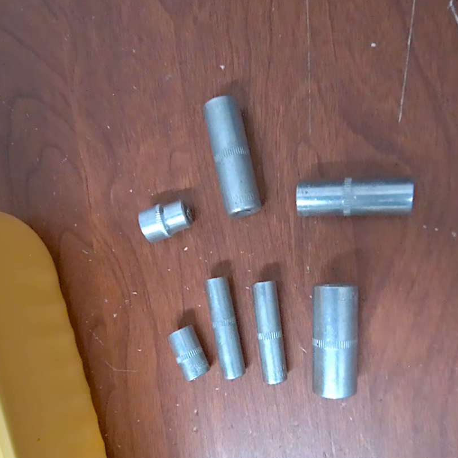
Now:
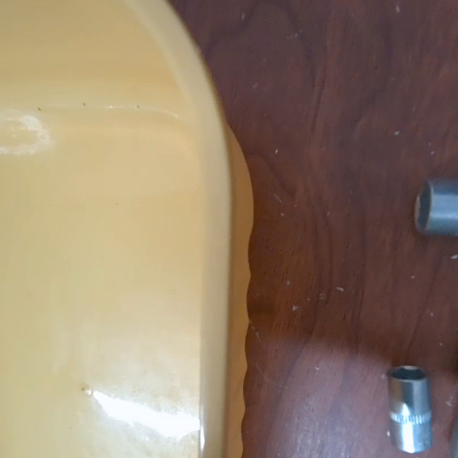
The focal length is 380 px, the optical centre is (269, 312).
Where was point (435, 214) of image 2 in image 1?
[147, 231]
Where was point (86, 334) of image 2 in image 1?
hidden
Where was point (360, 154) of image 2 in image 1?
[117, 210]
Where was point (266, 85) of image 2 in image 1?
[59, 191]
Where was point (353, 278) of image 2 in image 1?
[139, 284]
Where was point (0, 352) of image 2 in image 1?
out of view
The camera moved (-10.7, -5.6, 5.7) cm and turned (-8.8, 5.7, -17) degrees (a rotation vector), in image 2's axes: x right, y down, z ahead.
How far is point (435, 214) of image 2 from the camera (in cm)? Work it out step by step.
Same point in image 1: (147, 231)
Lens distortion: small, but non-square pixels can throw off triangulation
Depth by eye ≈ 10.9 cm
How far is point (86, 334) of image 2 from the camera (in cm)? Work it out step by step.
Same point in image 1: hidden, so can't triangulate
Depth by eye ≈ 15.8 cm
